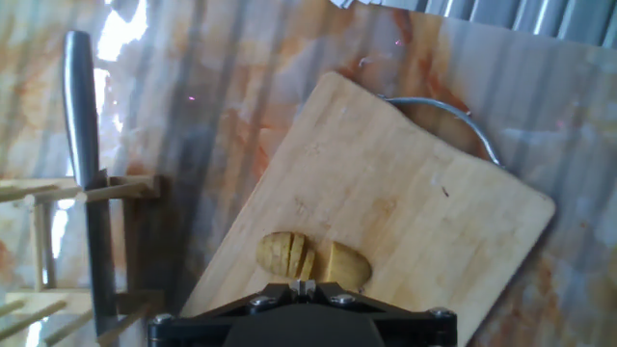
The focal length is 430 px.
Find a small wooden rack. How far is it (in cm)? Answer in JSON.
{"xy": [37, 303], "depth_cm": 42.4}
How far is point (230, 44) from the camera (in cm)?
39.9
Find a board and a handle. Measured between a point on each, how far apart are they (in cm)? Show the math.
Board: pixel (367, 186), depth ≈ 38.5 cm
Handle: pixel (78, 68), depth ≈ 31.5 cm
Offset across the image ≈ 23.5 cm
Depth offset = 38.5 - 31.5 = 7.0 cm
Distance = √(offset across the image² + depth offset²) = √(23.5² + 7.0²) = 24.5 cm
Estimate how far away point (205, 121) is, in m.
0.41
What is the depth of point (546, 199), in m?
0.38
